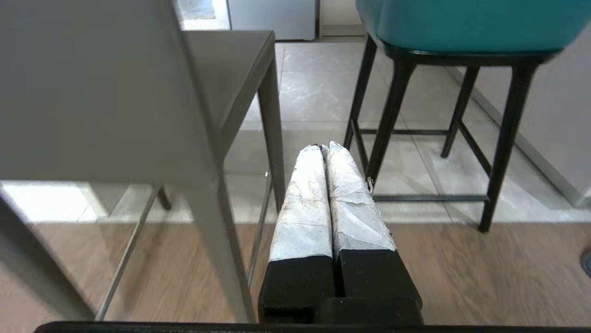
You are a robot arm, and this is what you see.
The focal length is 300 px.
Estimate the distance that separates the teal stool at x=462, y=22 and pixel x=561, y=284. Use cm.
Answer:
Approx. 75.7 cm
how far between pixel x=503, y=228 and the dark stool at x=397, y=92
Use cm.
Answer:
Approx. 61.3 cm
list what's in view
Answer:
gripper fingers, grey chair, teal seat with dark legs, tile and wood-look floor
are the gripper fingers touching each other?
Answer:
yes, they're closed
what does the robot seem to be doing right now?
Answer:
unclear, maybe moving or idle with an empty gripper
